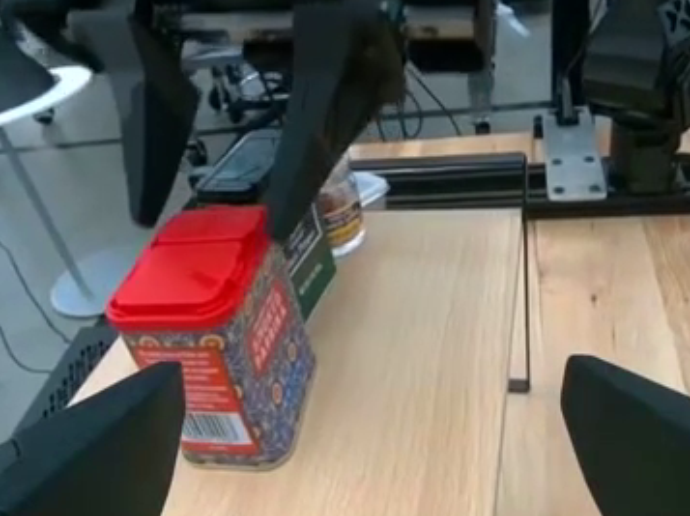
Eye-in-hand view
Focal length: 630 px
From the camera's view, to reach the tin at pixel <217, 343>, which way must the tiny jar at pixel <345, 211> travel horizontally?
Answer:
left
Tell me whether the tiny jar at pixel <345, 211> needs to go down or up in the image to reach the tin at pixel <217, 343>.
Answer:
down
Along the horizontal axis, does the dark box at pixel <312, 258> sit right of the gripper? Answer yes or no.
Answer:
No.
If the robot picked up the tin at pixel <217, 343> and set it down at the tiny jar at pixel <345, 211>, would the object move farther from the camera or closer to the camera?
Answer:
farther
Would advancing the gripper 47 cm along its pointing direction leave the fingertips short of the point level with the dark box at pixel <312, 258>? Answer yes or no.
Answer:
No.
